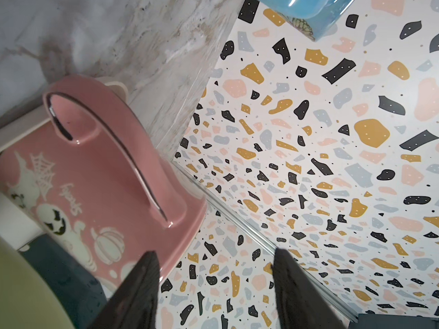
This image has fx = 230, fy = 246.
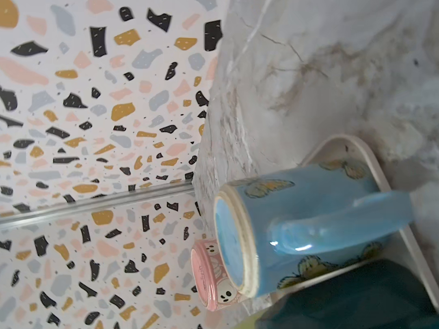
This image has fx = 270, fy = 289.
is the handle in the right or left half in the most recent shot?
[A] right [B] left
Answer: [A]
